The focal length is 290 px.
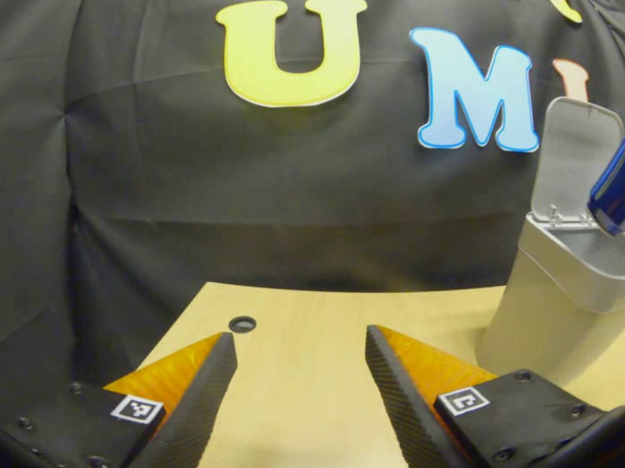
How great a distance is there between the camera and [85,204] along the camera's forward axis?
74.3 cm

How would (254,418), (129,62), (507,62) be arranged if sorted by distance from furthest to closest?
1. (129,62)
2. (507,62)
3. (254,418)

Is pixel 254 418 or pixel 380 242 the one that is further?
pixel 380 242

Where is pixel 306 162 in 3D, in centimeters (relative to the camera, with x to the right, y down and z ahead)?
(-1.3, -18.4, 63.5)

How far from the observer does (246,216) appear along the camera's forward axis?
69.8cm

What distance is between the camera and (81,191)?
2.382 ft

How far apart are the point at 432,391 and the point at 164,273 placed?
0.88 meters

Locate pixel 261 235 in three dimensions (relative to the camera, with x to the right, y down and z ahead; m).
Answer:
(-0.128, 0.005, 0.712)

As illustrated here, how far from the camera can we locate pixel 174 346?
0.49 meters

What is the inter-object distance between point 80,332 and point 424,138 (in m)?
1.24

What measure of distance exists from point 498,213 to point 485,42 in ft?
1.67

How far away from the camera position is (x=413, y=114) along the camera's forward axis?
570 millimetres

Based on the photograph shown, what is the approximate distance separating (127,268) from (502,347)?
40.79 inches

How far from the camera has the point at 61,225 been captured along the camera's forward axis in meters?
0.64

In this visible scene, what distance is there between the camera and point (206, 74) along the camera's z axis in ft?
1.88

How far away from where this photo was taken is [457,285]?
2.330 ft

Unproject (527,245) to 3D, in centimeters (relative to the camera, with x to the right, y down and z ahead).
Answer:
(32.1, 2.8, 33.9)

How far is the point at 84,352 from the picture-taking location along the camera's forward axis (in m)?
0.69

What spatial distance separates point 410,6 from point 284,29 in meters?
0.34

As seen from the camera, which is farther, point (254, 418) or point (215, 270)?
point (215, 270)

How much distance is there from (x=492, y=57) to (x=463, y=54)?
90mm

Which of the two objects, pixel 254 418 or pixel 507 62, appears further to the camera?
pixel 507 62

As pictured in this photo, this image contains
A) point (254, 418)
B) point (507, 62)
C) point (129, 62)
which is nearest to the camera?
point (254, 418)
